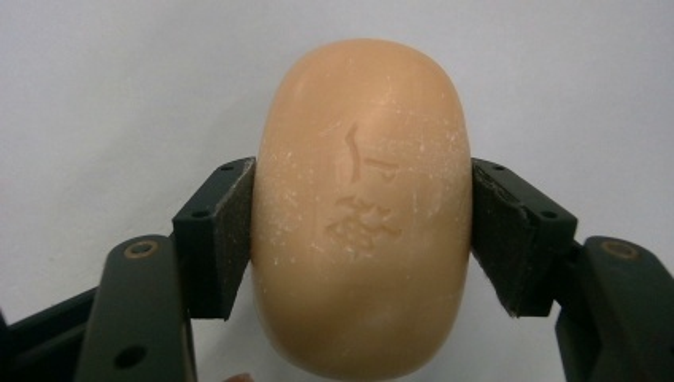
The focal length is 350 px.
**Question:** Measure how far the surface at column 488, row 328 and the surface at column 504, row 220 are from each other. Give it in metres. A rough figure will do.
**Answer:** ~0.07 m

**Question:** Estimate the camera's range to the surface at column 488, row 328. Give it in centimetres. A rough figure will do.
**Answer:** ~13 cm

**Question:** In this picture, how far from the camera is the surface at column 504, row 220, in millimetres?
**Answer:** ~79 mm

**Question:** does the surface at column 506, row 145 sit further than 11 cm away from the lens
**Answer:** Yep

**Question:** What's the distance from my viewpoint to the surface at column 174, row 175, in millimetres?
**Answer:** ~130 mm

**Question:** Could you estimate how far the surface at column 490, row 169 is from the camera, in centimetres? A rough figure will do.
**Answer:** ~9 cm

